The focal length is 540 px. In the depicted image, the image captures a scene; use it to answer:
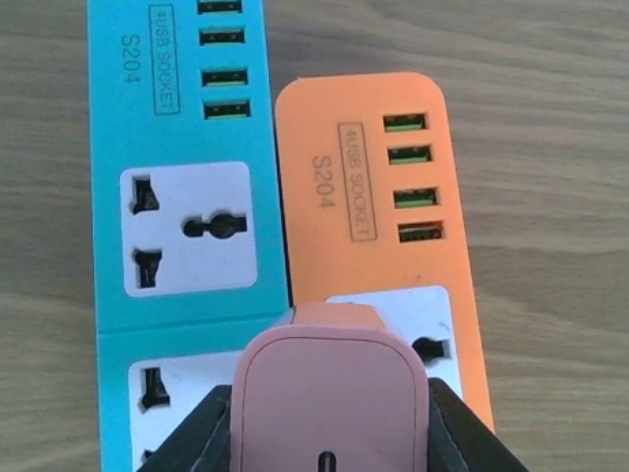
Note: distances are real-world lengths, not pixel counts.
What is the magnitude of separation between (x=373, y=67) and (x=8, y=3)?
0.406ft

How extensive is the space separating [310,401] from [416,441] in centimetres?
1.6

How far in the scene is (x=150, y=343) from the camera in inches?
5.31

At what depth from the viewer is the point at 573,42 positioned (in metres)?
0.193

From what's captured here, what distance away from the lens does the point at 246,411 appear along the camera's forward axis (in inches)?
2.90

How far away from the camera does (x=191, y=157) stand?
14.3cm

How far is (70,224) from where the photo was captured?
0.167 meters

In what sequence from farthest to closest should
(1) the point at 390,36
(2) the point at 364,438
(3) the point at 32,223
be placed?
(1) the point at 390,36 > (3) the point at 32,223 > (2) the point at 364,438

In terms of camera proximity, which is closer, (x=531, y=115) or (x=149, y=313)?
(x=149, y=313)

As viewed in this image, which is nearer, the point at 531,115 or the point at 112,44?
the point at 112,44

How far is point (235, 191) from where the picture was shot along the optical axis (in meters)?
0.142

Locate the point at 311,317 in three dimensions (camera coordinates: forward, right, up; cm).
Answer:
(8.6, 0.0, -1.3)

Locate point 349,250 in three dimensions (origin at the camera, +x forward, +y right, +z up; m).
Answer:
(0.142, 0.009, -0.004)

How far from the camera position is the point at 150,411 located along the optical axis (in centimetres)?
13.3

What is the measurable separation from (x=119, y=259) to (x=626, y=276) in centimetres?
16.3

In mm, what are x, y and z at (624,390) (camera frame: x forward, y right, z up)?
(176, 103, -51)

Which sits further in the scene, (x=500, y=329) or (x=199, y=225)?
(x=500, y=329)

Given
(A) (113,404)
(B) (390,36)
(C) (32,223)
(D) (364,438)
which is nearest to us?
(D) (364,438)

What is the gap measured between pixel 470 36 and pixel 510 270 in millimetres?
85

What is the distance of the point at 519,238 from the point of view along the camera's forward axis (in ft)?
0.591

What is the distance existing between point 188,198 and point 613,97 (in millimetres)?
156

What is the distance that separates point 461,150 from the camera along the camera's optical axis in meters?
0.183

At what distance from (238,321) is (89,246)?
2.40 inches
